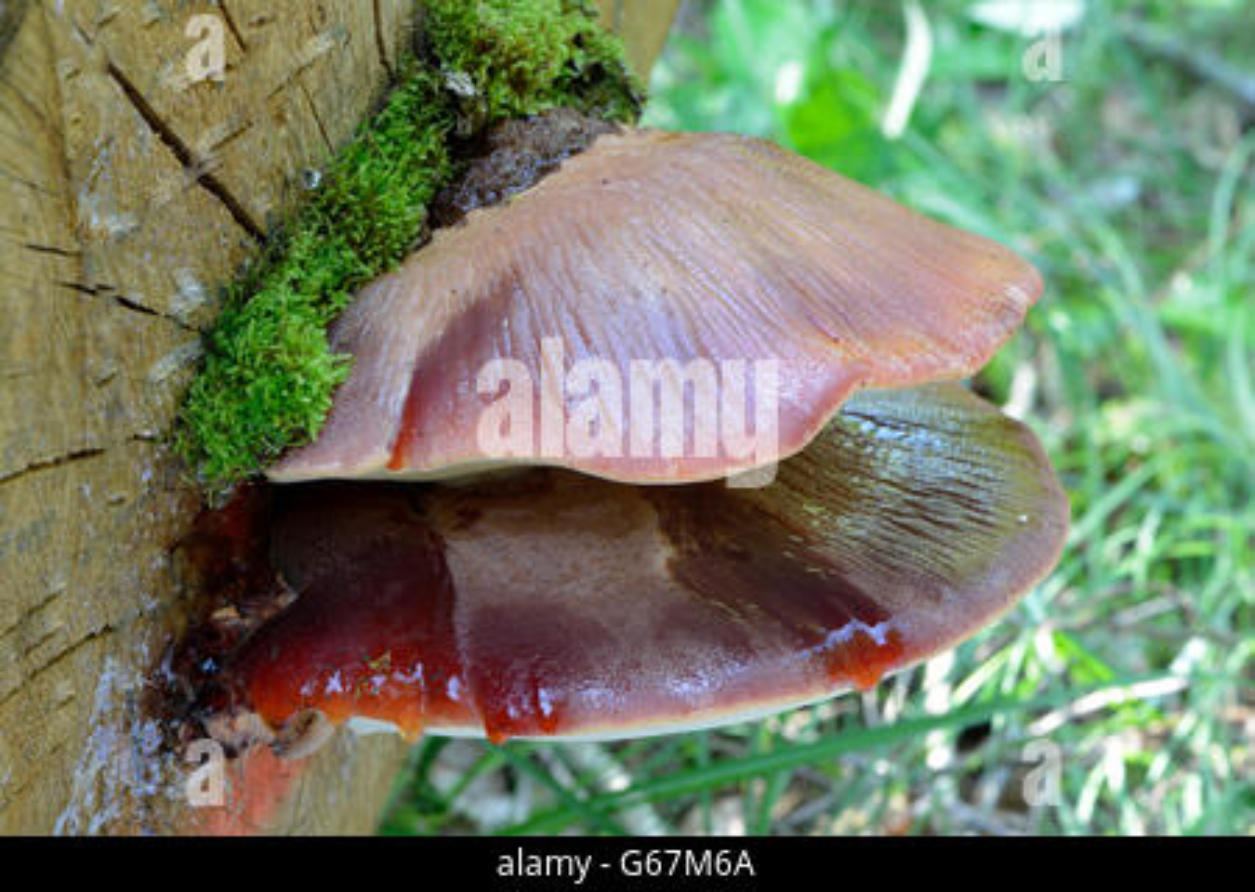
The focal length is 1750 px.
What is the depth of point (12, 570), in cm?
29.7
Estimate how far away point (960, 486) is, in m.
0.383
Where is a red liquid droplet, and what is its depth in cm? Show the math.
Pixel: (863, 659)
Edges: (826, 670), (902, 645)
Apparent size = √((902 - 826)² + (670 - 645)²) = 80 px
Actual size ≈ 1.5 cm
Depth = focal length × actual size / apparent size = 1750 × 1.5 / 80 = 32.8 cm
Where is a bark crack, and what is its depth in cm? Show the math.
Pixel: (185, 154)
Edges: (110, 62), (263, 241)
Apparent size = √((263 - 110)² + (241 - 62)²) = 235 px
Actual size ≈ 4.2 cm
Depth = focal length × actual size / apparent size = 1750 × 4.2 / 235 = 31.3 cm
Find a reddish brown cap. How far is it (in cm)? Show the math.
Pixel: (653, 578)
Edges: (227, 670), (1063, 519)
Apparent size = √((1063 - 227)² + (670 - 519)²) = 850 px
Actual size ≈ 16.6 cm
Depth = focal length × actual size / apparent size = 1750 × 16.6 / 850 = 34.2 cm
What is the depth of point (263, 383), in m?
0.321
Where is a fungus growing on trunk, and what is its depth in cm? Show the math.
Pixel: (626, 497)
Edges: (224, 614), (1036, 296)
Apparent size = √((1036 - 224)² + (614 - 296)²) = 872 px
Actual size ≈ 16.5 cm
Depth = focal length × actual size / apparent size = 1750 × 16.5 / 872 = 33.1 cm
